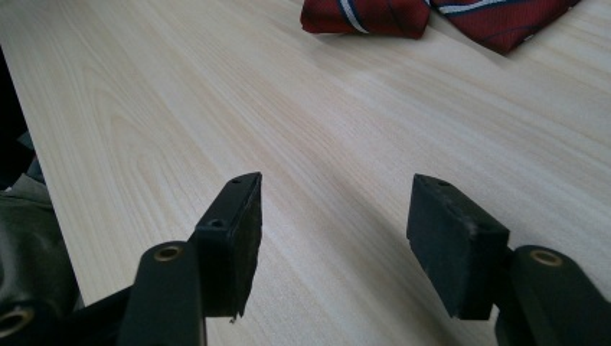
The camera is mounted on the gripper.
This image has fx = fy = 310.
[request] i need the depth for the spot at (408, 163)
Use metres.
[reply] 0.14 metres
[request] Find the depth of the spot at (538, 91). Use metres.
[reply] 0.13 metres
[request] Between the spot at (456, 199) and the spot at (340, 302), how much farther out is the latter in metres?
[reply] 0.05 metres
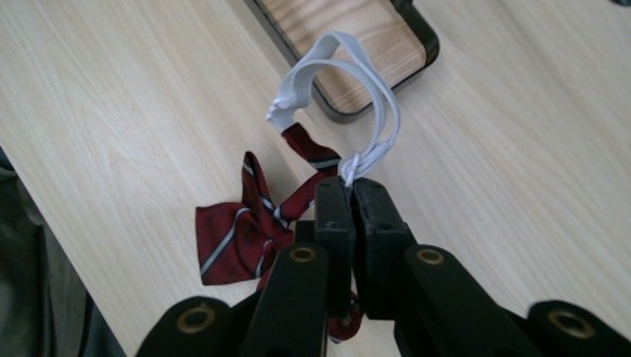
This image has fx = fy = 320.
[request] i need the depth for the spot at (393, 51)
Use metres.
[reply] 0.26 metres
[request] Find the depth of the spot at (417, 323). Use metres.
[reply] 0.06 metres
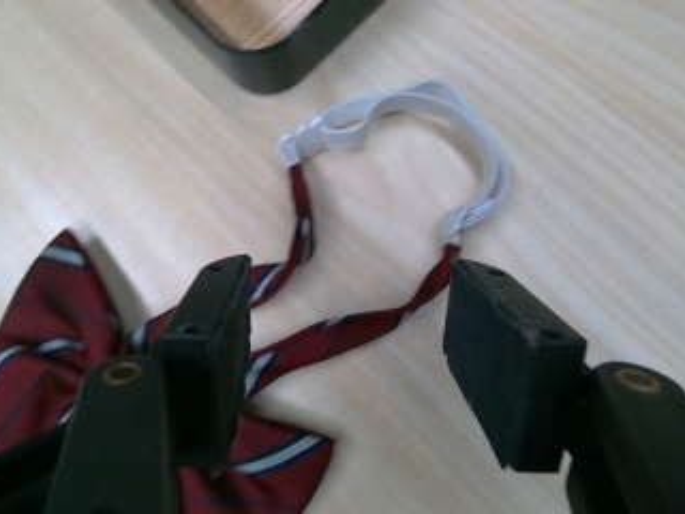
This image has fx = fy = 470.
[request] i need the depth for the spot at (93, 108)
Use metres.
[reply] 0.18 metres
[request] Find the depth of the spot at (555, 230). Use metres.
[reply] 0.17 metres
